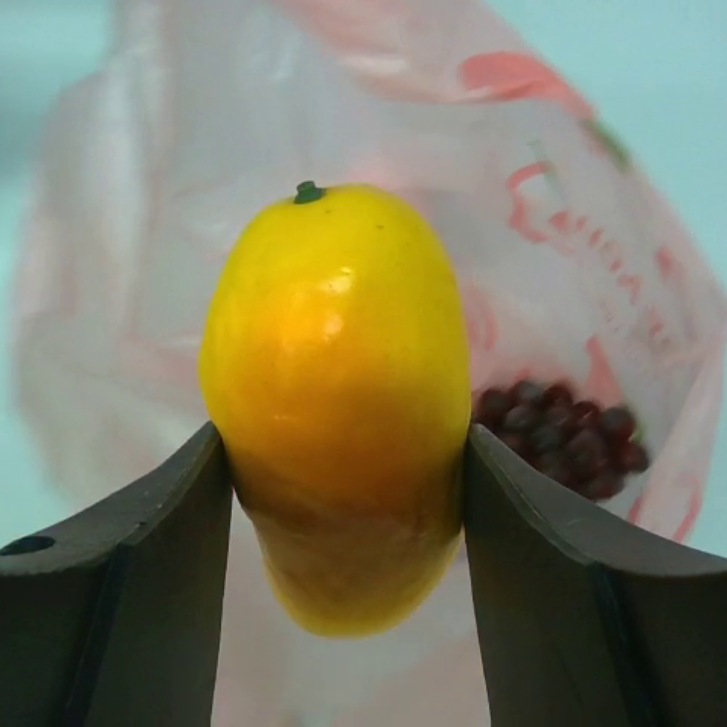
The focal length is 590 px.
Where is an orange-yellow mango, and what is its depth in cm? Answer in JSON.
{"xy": [336, 411], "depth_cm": 11.0}
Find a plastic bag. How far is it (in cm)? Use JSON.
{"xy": [577, 199], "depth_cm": 46.0}
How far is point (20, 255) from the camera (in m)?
0.40
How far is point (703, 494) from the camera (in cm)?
41.3
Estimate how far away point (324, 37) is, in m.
0.47
